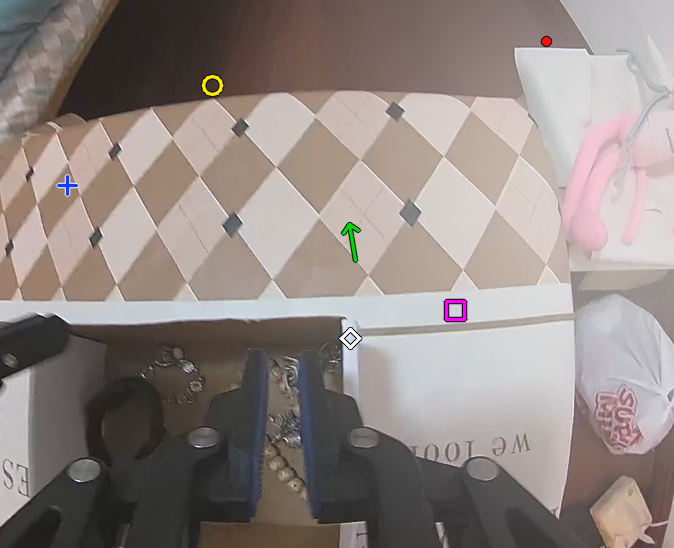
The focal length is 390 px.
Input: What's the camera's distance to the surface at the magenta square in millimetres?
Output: It's roughly 232 mm from the lens.
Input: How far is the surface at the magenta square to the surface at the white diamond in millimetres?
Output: Looks like 98 mm.
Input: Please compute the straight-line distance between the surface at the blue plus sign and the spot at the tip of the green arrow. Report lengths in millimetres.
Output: I get 262 mm.
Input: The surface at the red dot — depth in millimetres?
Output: Roughly 866 mm.
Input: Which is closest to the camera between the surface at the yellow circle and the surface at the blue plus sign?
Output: The surface at the blue plus sign is closest.
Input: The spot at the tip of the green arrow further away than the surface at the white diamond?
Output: Yep
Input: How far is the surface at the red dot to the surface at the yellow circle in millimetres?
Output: About 972 mm.
